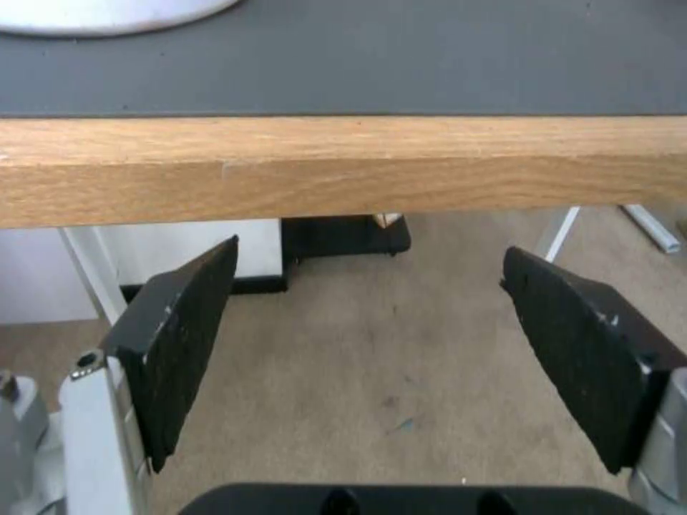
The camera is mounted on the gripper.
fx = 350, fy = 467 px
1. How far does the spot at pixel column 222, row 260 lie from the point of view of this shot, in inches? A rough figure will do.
roughly 5 inches
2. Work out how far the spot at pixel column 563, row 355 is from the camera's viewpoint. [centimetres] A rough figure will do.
roughly 9 centimetres
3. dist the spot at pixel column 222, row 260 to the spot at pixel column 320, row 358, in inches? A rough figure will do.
roughly 36 inches
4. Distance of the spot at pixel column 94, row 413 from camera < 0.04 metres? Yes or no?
no
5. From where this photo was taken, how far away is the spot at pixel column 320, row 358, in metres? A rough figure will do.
roughly 1.00 metres
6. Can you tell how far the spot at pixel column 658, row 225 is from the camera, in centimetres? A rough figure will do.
roughly 136 centimetres
